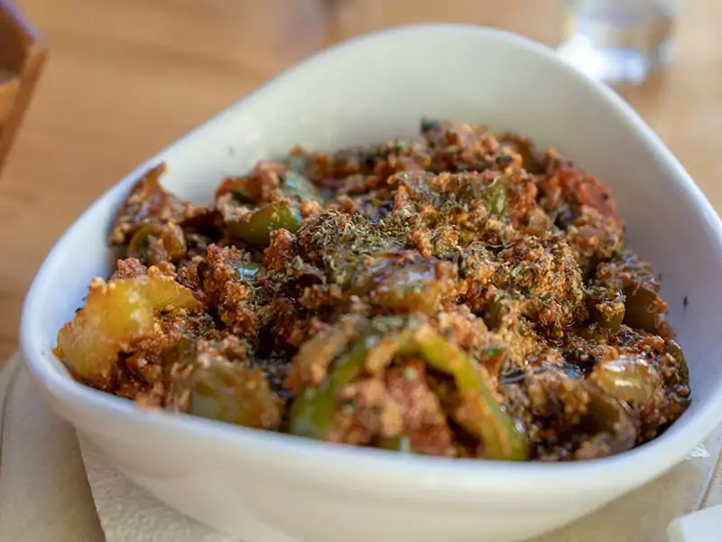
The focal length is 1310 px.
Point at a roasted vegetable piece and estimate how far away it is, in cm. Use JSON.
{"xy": [440, 359], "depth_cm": 27.6}
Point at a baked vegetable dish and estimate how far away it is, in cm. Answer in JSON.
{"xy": [390, 305], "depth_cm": 29.1}
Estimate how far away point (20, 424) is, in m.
0.347
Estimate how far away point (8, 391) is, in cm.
35.9
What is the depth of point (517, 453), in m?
0.283
